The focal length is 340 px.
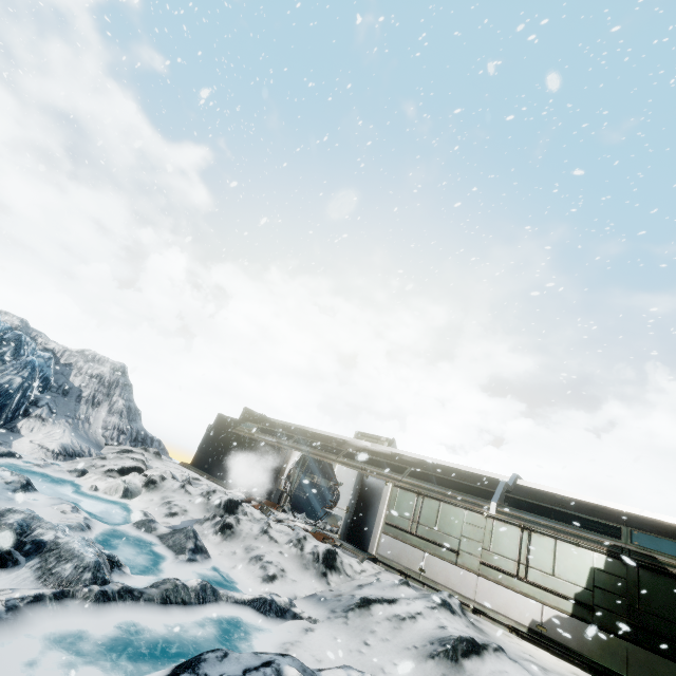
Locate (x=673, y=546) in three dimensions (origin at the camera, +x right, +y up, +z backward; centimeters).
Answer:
(936, -582, -944)

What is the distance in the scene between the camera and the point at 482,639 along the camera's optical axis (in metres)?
8.14

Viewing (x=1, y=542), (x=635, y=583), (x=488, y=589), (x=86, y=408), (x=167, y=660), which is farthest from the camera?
(x=86, y=408)

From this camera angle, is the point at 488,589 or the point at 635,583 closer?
the point at 635,583

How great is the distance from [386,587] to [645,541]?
760 cm

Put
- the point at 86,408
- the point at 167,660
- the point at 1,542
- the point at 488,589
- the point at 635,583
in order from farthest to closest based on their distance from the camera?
1. the point at 86,408
2. the point at 488,589
3. the point at 635,583
4. the point at 1,542
5. the point at 167,660

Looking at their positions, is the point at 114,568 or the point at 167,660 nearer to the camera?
the point at 167,660

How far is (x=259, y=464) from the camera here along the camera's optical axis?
730 inches

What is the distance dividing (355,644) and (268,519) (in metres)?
8.17

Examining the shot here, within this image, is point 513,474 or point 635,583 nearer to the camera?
point 635,583

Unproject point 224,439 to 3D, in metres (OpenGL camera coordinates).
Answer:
(-7.14, -6.41, -21.25)

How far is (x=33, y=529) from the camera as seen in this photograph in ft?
22.9

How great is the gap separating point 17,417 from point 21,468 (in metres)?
5.77

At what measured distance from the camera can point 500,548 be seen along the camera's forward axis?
1080 cm

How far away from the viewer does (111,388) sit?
22281mm

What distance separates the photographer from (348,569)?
11.2 meters

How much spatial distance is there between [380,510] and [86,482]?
11.6 m

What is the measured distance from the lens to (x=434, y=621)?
8203 millimetres

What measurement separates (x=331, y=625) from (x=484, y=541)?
5.99 meters

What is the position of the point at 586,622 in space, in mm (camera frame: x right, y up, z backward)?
(6618, -7573, -8992)

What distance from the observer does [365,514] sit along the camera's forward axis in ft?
45.8

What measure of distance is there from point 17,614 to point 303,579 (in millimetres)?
6847

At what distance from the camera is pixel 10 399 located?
53.4 ft
